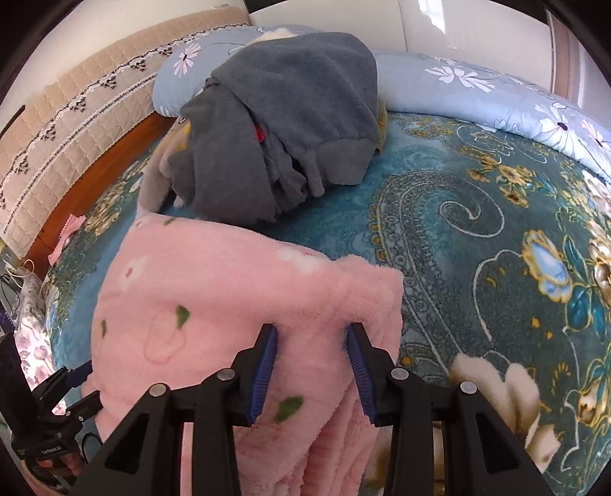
Of point (148, 155) and point (448, 155), the more remote from the camera is point (148, 155).
Measured from the camera, the closer of point (136, 156) and point (361, 181) is point (361, 181).
The Euclidean distance from point (361, 181) to point (371, 356) measures 21.8 cm.
